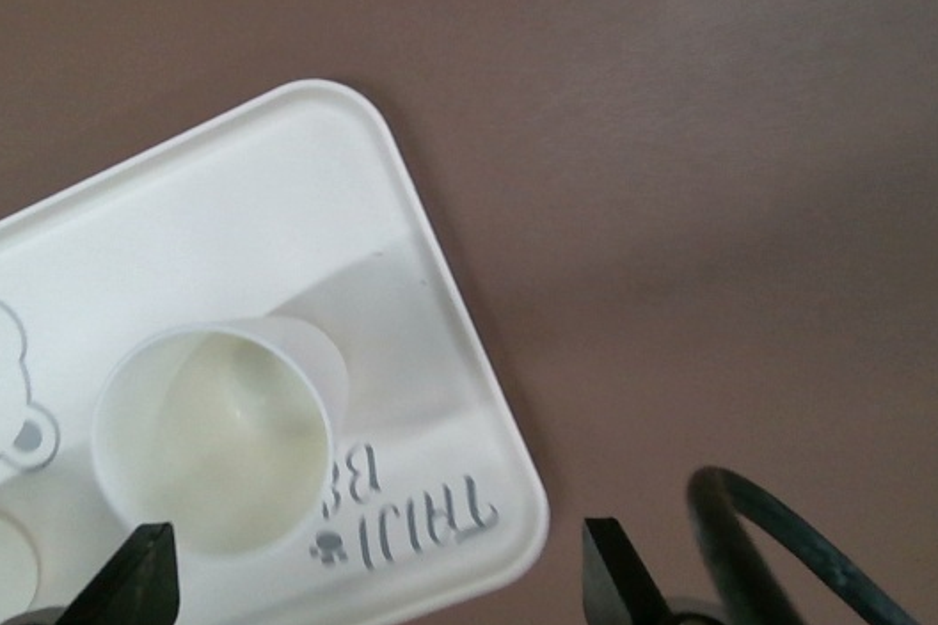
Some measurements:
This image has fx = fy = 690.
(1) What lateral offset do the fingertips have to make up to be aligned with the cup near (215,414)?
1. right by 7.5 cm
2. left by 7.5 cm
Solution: 2
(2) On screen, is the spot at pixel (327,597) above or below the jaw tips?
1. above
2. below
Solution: 2
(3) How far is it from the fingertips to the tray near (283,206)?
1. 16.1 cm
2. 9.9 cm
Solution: 1
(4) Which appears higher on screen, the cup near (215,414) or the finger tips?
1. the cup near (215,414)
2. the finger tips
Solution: 1
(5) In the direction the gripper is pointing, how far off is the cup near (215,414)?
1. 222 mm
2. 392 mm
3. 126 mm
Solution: 3
